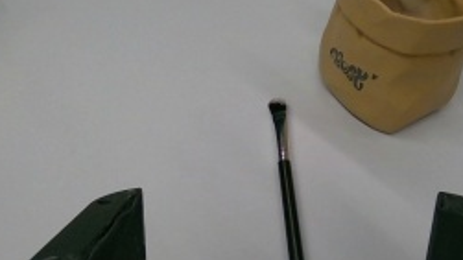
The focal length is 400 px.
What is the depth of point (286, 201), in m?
0.213
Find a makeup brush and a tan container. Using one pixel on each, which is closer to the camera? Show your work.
Makeup brush: at (277, 107), depth ≈ 25.4 cm
Tan container: at (406, 28), depth ≈ 18.5 cm
Comparison: 18.5 < 25.4
Closer: tan container
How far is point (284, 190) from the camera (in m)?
0.217
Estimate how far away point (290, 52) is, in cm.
28.7
